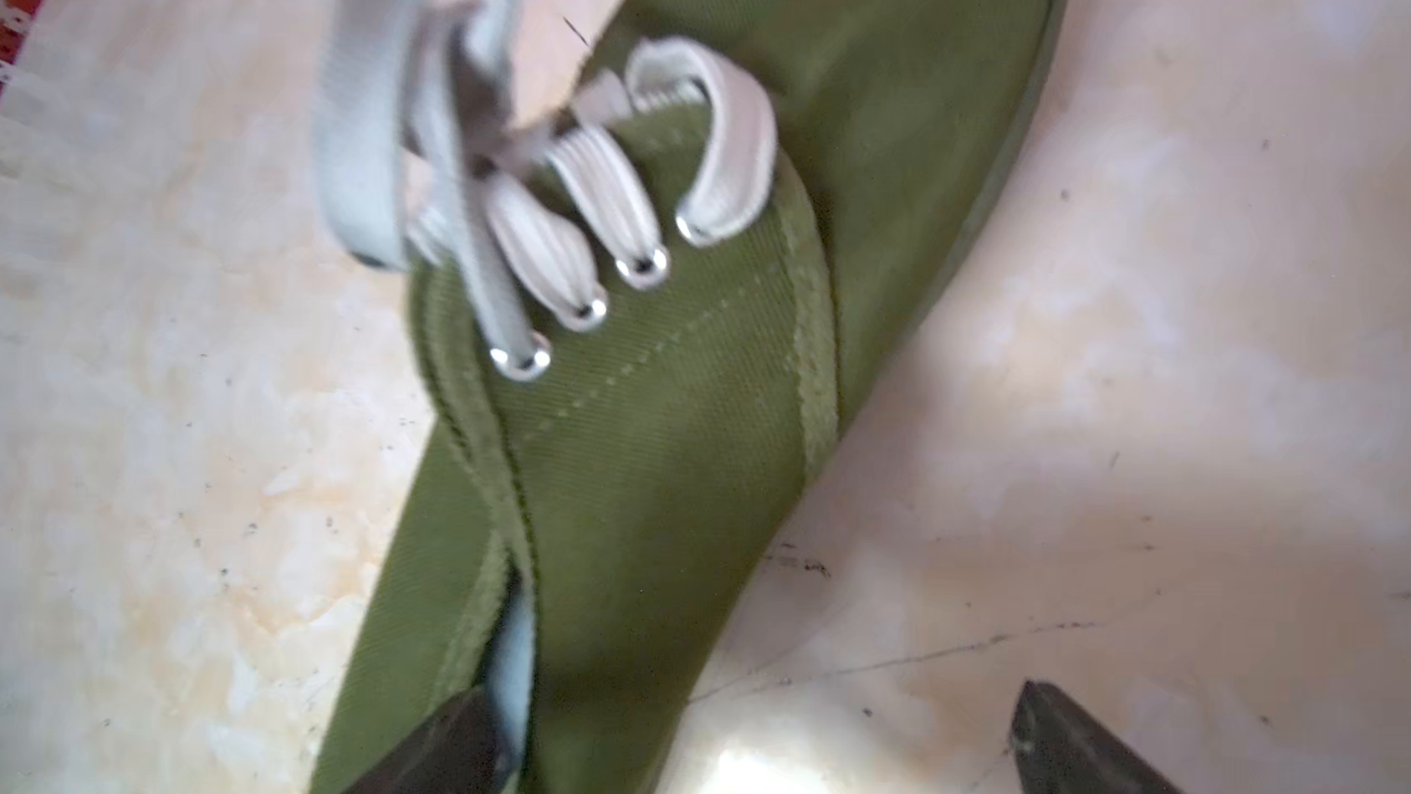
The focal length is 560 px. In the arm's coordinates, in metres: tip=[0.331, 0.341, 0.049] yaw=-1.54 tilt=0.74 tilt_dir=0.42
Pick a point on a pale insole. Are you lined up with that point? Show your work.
Pale insole: at (514, 658)
Going straight down, the gripper lands at: (802, 690)
Error right in the picture ≈ -0.037 m
Error up in the picture ≈ 0.012 m
Picture right, in the arm's axes = (cos(yaw), sin(yaw)) = (cos(-1.54), sin(-1.54)) = (0.031, -1.000)
Picture up, in the arm's axes = (-sin(yaw), cos(yaw)) = (1.000, 0.031)
Move = error right * picture right + error up * picture up = -0.037 * (0.031, -1.000) + 0.012 * (1.000, 0.031) = (0.011, 0.037) m
Goal = tip + move = (0.331, 0.341) + (0.011, 0.037) = (0.342, 0.378) m
Length of the move = sqrt(0.011^2 + 0.037^2) = 0.039 m
Lined up (within 0.02 m)? 0.039 >= 0.02, so no
